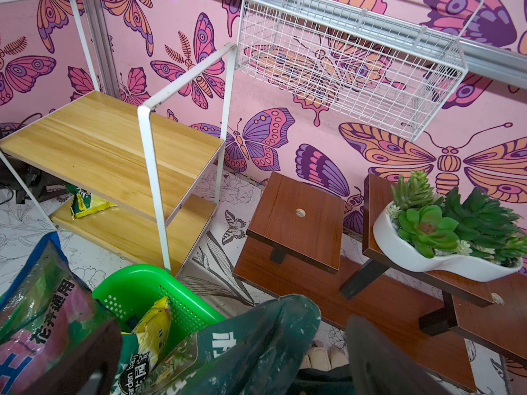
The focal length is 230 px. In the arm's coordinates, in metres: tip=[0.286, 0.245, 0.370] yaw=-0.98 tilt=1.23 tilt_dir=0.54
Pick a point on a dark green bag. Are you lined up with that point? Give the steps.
Dark green bag: pixel (232, 368)
Going straight down, the gripper lands at: (219, 370)
Offset right in the picture ≈ 0.008 m
Offset up in the picture ≈ 0.002 m
Picture right, in the arm's axes = (cos(yaw), sin(yaw)) = (cos(-0.98), sin(-0.98)) = (0.557, -0.830)
Picture up, in the arm's axes = (-sin(yaw), cos(yaw)) = (0.830, 0.557)
Move = offset right × picture right + offset up × picture up = 0.008 × (0.557, -0.830) + 0.002 × (0.830, 0.557) = (0.006, -0.006) m
New position = tip + move = (0.286, 0.245) + (0.006, -0.006) = (0.292, 0.239) m
Distance to move = √(0.006² + (-0.006)²) = 0.008 m
Lined up (within 0.02 m)? 0.008 < 0.02, so yes
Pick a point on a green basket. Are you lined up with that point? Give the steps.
Green basket: pixel (128, 292)
Going straight down, the gripper lands at: (219, 370)
Offset right in the picture ≈ -0.135 m
Offset up in the picture ≈ 0.131 m
Picture right, in the arm's axes = (cos(yaw), sin(yaw)) = (cos(-0.98), sin(-0.98)) = (0.557, -0.830)
Picture up, in the arm's axes = (-sin(yaw), cos(yaw)) = (0.830, 0.557)
Move = offset right × picture right + offset up × picture up = -0.135 × (0.557, -0.830) + 0.131 × (0.830, 0.557) = (0.034, 0.185) m
New position = tip + move = (0.286, 0.245) + (0.034, 0.185) = (0.320, 0.430) m
Distance to move = √(0.034² + 0.185²) = 0.188 m
Lined up (within 0.02 m)? 0.188 ≥ 0.02, so no
